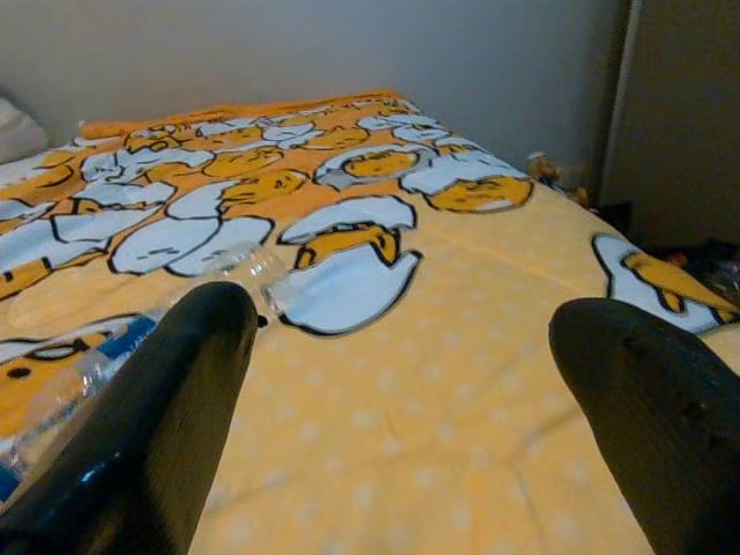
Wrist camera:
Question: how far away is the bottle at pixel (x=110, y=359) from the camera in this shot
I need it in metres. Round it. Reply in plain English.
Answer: From where the picture was taken, the bottle at pixel (x=110, y=359) is about 0.27 m away.

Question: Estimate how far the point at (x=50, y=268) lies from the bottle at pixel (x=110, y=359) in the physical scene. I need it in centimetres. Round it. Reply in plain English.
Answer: A straight line from the bottle at pixel (x=110, y=359) to the point at (x=50, y=268) would be 30 cm long.

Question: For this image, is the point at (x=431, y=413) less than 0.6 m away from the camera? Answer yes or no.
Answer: yes

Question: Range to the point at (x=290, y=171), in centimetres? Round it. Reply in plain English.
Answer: The point at (x=290, y=171) has a depth from the camera of 71 cm.

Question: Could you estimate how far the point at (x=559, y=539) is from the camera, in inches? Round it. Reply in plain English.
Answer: The distance from the camera to the point at (x=559, y=539) is 8 in.

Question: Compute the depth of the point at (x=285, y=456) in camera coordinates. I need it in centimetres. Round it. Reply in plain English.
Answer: The camera sees the point at (x=285, y=456) at a depth of 25 cm.

